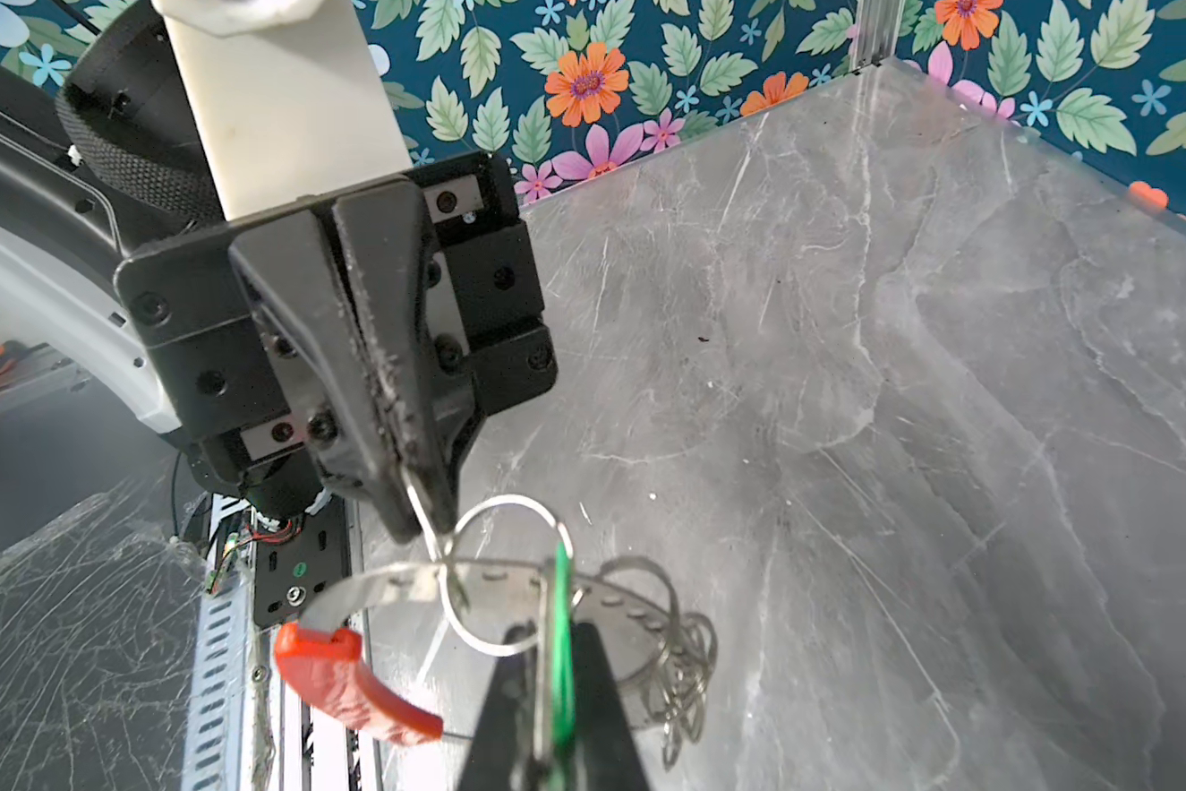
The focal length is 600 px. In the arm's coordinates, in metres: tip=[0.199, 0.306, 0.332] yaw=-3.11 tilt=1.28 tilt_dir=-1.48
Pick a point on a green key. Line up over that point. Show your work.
Green key: pixel (563, 630)
Going straight down, the gripper lands: below the image
Offset right in the image ≈ 0.006 m
Offset up in the image ≈ -0.002 m
Image right, in the arm's axes = (cos(yaw), sin(yaw)) = (cos(-3.11), sin(-3.11)) = (-1.000, -0.032)
Image up, in the arm's axes = (-sin(yaw), cos(yaw)) = (0.032, -1.000)
Move = offset right · image right + offset up · image up = 0.006 · (-1.000, -0.032) + (-0.002) · (0.032, -1.000) = (-0.006, 0.002) m
Goal = tip + move = (0.199, 0.306) + (-0.006, 0.002) = (0.193, 0.308) m
Length of the move = √((-0.006)² + 0.002²) = 0.006 m
Lined up already (within 0.02 m)? 0.006 < 0.02, so yes
